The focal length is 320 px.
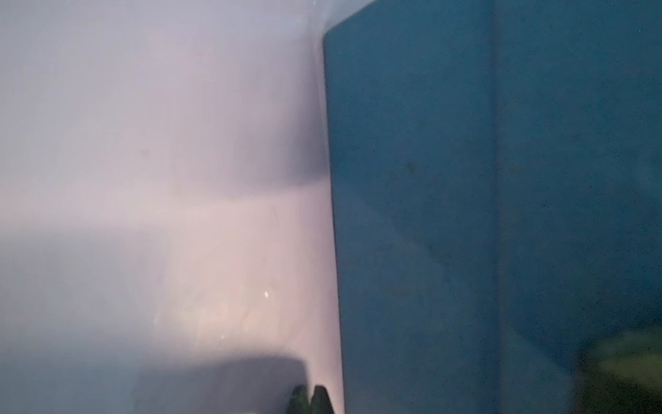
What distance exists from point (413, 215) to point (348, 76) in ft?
0.134

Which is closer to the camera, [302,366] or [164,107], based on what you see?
[164,107]

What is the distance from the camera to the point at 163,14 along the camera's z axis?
2.72 inches

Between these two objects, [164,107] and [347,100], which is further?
[347,100]

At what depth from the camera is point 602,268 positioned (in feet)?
0.184

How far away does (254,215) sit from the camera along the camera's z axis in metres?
0.084

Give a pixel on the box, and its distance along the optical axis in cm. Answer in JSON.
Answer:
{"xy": [499, 201], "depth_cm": 6.6}

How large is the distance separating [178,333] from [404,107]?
7.2 cm

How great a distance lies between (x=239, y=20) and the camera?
8.2cm

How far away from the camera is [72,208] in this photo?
0.057 m

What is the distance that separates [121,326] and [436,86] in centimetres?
8.2

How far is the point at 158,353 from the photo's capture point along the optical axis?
67 mm

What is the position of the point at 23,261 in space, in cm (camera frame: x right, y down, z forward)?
(-5.4, 0.9, 5.3)

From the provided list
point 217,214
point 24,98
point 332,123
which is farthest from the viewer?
point 332,123

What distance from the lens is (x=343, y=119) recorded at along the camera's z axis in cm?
9.5

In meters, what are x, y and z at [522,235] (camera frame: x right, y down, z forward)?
(0.036, 0.005, 0.064)

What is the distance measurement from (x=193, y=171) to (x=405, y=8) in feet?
0.198

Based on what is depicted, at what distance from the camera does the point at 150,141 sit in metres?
0.067
